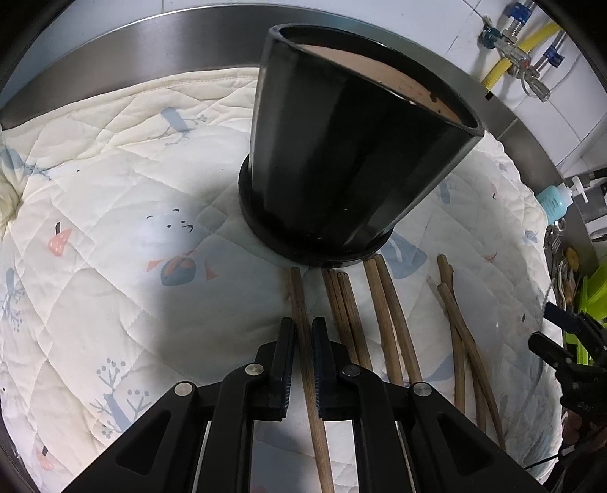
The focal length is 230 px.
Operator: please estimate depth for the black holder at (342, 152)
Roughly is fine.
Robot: I'd estimate 7 centimeters.
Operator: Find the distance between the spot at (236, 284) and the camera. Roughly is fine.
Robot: Roughly 13 centimeters from the viewpoint.
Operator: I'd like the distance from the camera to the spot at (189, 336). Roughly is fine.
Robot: The spot at (189, 336) sits about 11 centimeters away.
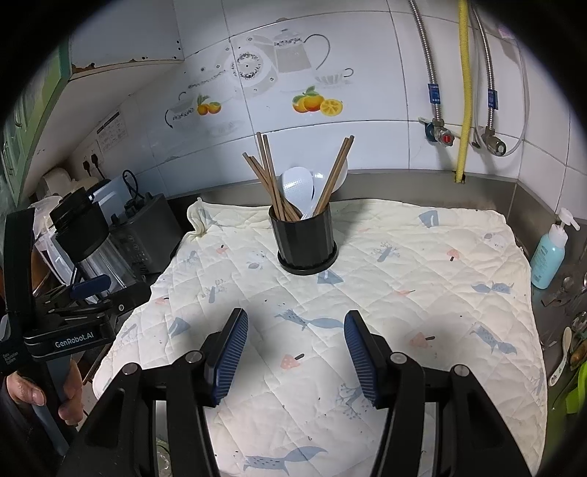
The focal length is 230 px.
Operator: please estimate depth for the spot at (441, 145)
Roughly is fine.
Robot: I'd estimate 36 centimeters.
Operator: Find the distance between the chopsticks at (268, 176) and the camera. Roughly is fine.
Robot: Roughly 38 centimeters from the viewpoint.
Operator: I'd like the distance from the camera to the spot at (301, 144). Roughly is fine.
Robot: The spot at (301, 144) sits about 44 centimeters away.
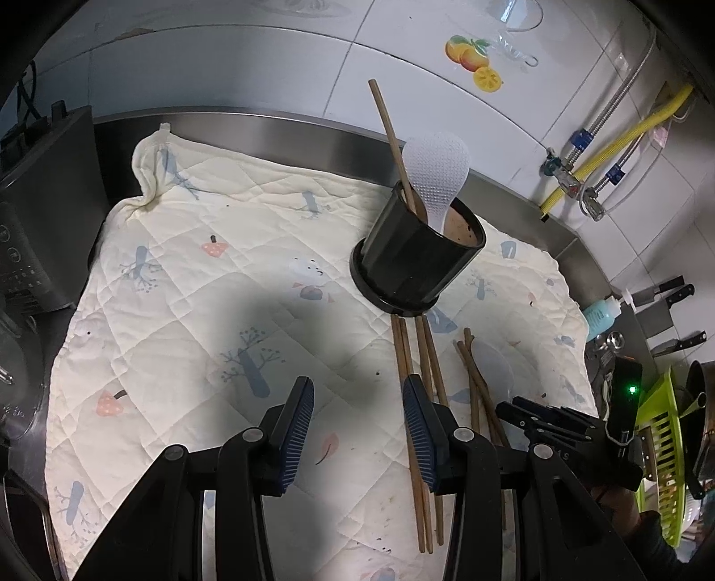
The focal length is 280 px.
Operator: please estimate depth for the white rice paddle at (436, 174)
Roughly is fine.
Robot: I'd estimate 25 centimeters.
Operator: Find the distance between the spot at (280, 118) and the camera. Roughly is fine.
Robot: Roughly 24 centimeters from the viewpoint.
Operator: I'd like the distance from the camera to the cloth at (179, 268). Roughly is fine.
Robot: The cloth at (179, 268) sits about 23 centimeters away.
